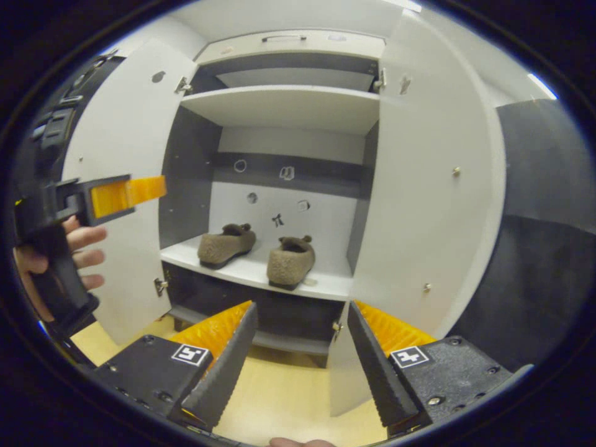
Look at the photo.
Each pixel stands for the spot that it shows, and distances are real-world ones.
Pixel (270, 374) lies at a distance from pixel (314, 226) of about 21.0 in.
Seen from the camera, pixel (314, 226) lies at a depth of 25.2 in.
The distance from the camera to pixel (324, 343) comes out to 16.3 in.
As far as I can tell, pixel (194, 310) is 18.5 in from the camera.
